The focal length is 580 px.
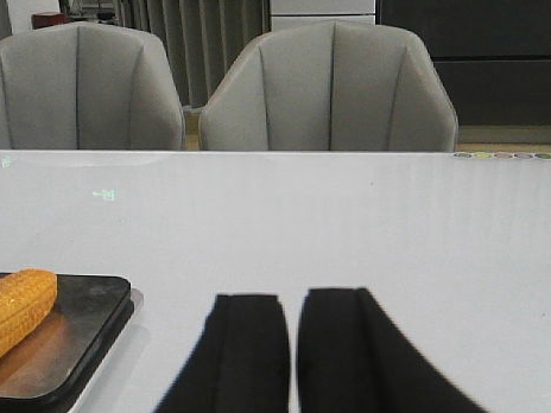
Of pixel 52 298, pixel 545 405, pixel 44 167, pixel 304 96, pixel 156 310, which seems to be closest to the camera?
pixel 545 405

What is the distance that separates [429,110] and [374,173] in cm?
30.0

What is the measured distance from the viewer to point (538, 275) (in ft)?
1.76

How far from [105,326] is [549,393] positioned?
30.5 centimetres

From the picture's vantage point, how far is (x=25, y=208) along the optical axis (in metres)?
0.72

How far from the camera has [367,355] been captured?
9.9cm

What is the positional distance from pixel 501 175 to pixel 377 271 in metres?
0.31

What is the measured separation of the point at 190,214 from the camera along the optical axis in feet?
2.27

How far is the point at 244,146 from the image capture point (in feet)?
3.75

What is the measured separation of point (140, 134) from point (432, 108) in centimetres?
56.3

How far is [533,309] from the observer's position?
48.9 cm

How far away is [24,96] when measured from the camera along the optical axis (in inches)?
47.37

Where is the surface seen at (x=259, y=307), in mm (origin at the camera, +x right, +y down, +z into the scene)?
(-3, 19, 113)

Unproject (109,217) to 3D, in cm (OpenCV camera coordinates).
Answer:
(-19.3, 1.3, 68.7)

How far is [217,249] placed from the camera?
602 millimetres

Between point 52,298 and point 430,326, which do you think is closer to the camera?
point 52,298

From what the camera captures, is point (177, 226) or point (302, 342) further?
point (177, 226)

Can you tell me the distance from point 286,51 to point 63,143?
1.665 feet

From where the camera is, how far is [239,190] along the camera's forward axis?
0.75m

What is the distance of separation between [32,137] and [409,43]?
78.6 centimetres

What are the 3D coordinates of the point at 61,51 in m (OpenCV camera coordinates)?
(-0.449, -0.325, 1.218)

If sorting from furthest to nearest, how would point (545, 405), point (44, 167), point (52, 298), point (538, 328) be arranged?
point (44, 167), point (538, 328), point (52, 298), point (545, 405)

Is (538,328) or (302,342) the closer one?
(302,342)
